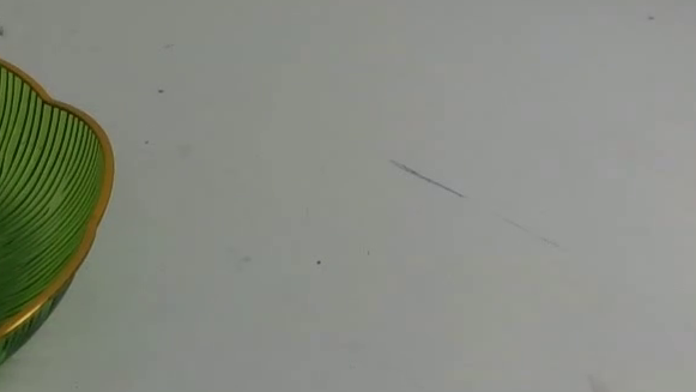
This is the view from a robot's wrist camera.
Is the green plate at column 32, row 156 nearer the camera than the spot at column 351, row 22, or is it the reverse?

The green plate at column 32, row 156, it seems.

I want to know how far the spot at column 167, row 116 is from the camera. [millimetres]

496 mm or so.

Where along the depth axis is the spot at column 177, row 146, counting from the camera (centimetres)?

I'd say 47.3 cm.

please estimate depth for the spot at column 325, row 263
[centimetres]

About 40.7 cm.

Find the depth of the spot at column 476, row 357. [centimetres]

36.7 cm, roughly.

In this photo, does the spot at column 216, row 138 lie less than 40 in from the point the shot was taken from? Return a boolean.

true

